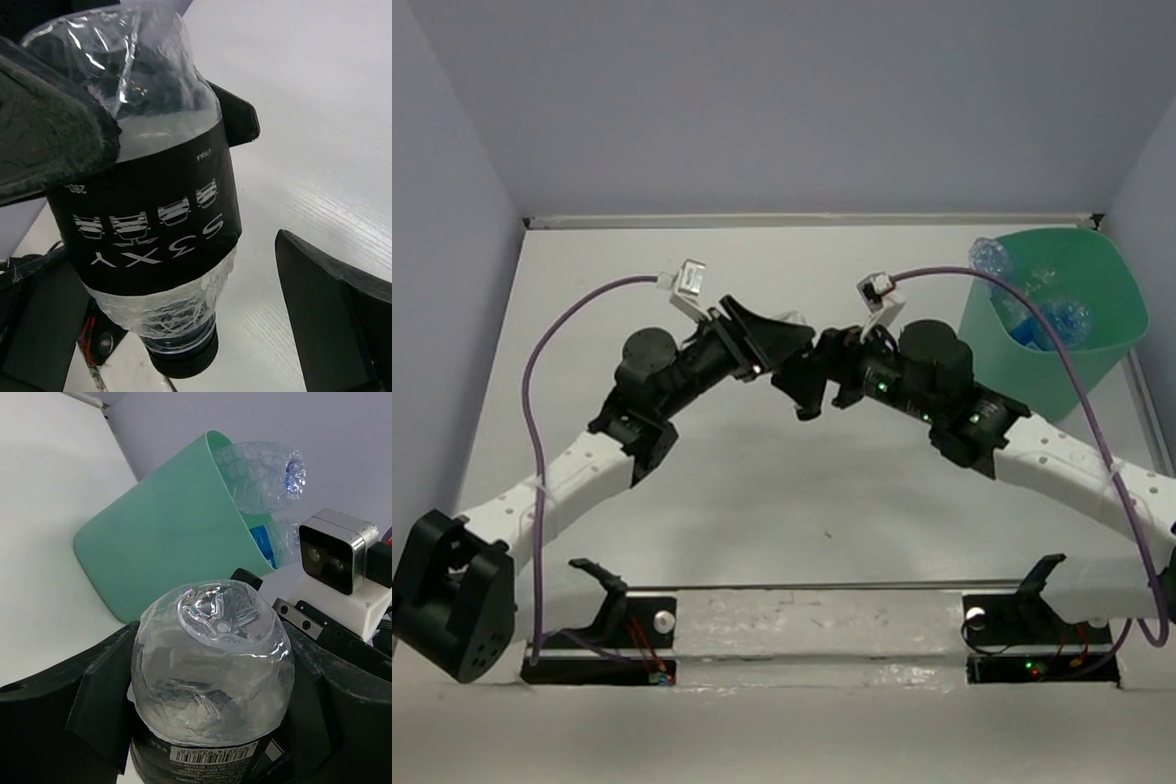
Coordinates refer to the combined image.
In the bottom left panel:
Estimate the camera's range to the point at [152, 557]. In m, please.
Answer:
0.448 meters.
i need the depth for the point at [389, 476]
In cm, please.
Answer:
60.5 centimeters.
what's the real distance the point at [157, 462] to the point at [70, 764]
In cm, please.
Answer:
80.3 centimeters.
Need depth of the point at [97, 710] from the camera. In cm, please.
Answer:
9.5 centimeters.
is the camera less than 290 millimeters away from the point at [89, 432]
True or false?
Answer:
False.
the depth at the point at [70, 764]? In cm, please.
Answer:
7.9 centimeters.
